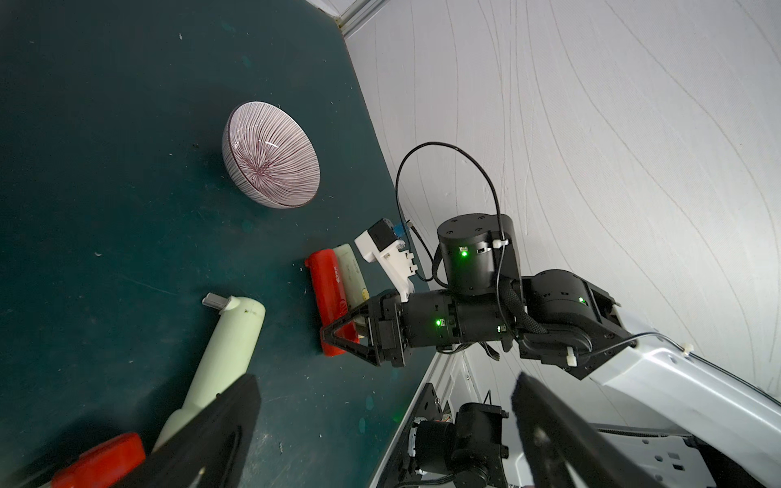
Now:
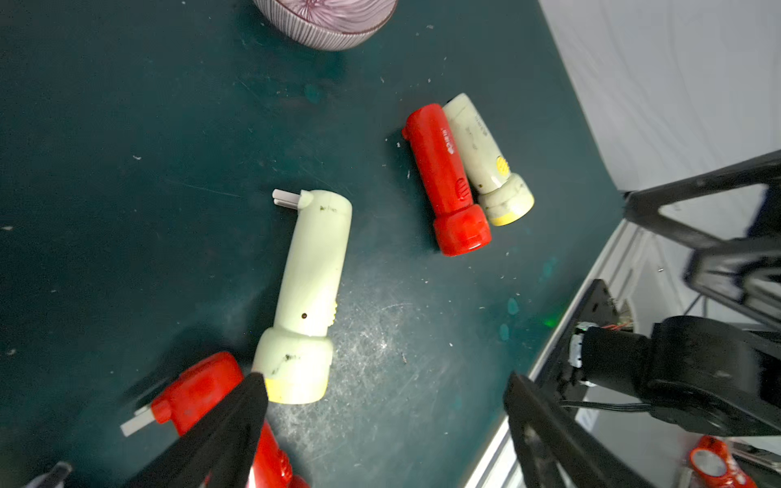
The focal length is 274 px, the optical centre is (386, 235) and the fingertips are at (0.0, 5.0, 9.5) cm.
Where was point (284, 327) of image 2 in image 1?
[197, 405]
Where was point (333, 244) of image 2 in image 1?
[248, 339]
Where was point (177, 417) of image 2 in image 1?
out of view
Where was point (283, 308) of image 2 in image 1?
[197, 389]
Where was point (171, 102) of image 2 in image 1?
[139, 217]
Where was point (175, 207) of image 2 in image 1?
[116, 297]
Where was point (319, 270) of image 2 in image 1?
[234, 359]
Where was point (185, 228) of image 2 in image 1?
[119, 316]
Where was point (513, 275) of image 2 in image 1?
[371, 376]
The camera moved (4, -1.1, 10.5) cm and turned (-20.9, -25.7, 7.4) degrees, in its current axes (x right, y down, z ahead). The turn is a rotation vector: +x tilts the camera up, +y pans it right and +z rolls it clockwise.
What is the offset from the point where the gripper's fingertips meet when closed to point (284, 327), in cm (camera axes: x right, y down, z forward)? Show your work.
In image 1: (197, 405)
Lens distortion: small
Corrected for the turn = (197, 405) rotated by (20.9, 25.7, -7.4) degrees = (367, 283)
Disparity in x = 367 - 284 = 83 px
Pixels from centre = 367 - 386 = -19 px
Depth = (focal length × move right - pixels from centre × move ahead) / disparity = (274 × 4 - (-19) × 10.5) / 83 = (1096 - (-199.5)) / 83 = 1295.5 / 83 = 15.6 cm
Right of the camera ≈ -5.8 cm
Down from the camera ≈ 4.9 cm
Offset = (right, down, depth) - fingertips = (-5.8, 4.9, 15.6) - (0.0, 5.0, 9.5) = (-5.8, -0.1, 6.1) cm
If I closed now, would that point be between the fingertips? no
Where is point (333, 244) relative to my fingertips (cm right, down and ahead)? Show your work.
In image 1: (248, 339)
Lens distortion: small
Corrected for the turn = (248, 339) rotated by (20.9, 25.7, -7.4) degrees = (392, 235)
Disparity in x = 392 - 333 = 59 px
Pixels from centre = 392 - 386 = 6 px
Depth = (focal length × move right - pixels from centre × move ahead) / disparity = (274 × 4 - 6 × 10.5) / 59 = (1096 - 63) / 59 = 1033 / 59 = 17.5 cm
Right of the camera = (x - centre x) × depth / focal length = (333 - 386) × 17.5 / 274 = -3.4 cm
Down from the camera = (y - centre y) × depth / focal length = (244 - 235) × 17.5 / 274 = 0.6 cm
Offset = (right, down, depth) - fingertips = (-3.4, 0.6, 17.5) - (0.0, 5.0, 9.5) = (-3.4, -4.4, 8.0) cm
If I closed now, would that point be between the fingertips? no
